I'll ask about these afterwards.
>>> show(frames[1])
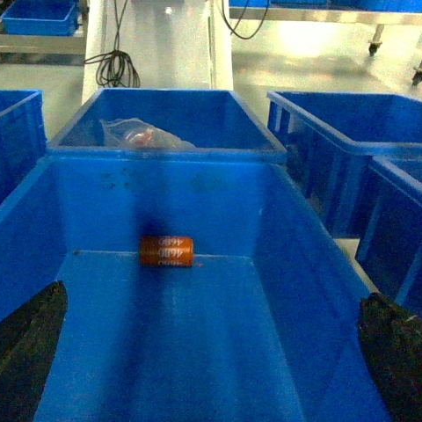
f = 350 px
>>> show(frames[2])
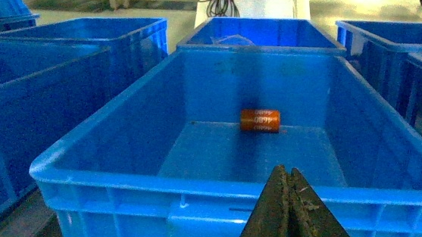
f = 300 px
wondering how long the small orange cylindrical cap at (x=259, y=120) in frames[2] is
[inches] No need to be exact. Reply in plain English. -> The estimate for the length of the small orange cylindrical cap at (x=259, y=120) in frames[2] is 3 in.
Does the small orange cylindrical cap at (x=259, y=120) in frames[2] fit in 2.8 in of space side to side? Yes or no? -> Yes
